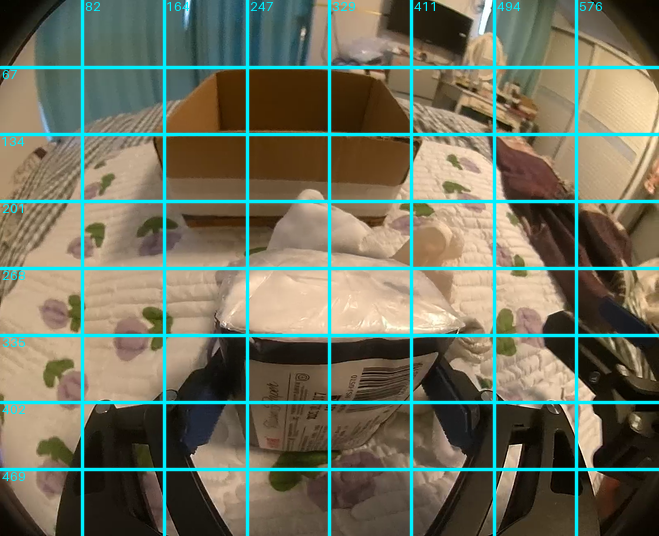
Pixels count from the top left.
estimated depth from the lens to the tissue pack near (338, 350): 70 millimetres
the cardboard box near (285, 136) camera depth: 155 millimetres
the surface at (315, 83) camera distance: 260 millimetres
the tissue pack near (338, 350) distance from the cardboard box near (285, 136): 149 millimetres
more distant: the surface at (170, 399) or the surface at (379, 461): the surface at (379, 461)
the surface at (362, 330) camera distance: 69 millimetres
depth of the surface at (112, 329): 167 millimetres
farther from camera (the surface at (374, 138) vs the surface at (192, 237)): the surface at (192, 237)
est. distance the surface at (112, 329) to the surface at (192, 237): 123 millimetres
